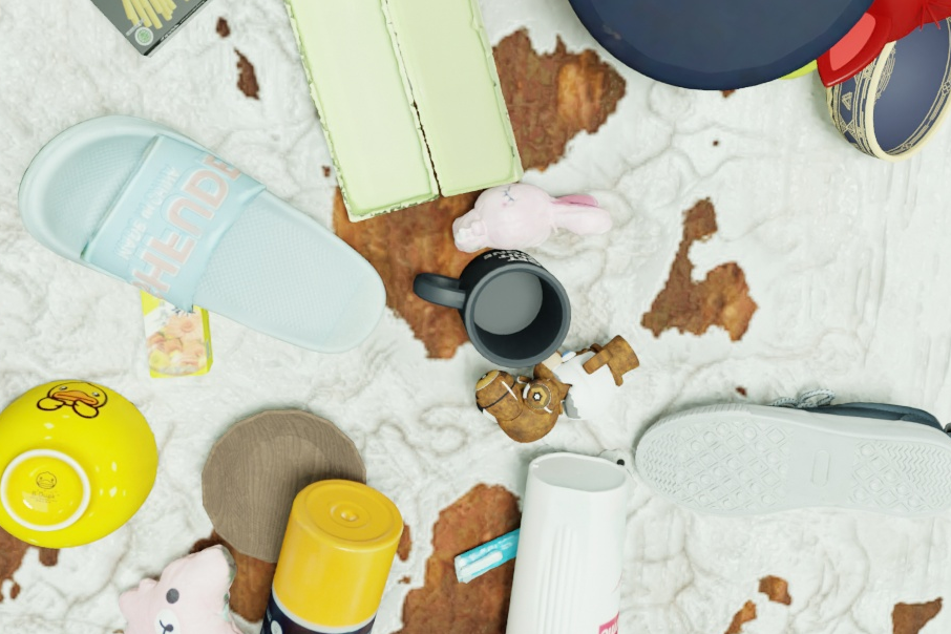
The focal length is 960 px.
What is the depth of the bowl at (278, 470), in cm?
70.1
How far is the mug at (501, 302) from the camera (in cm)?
66.9
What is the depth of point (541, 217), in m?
0.647
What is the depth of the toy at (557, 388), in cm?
68.7
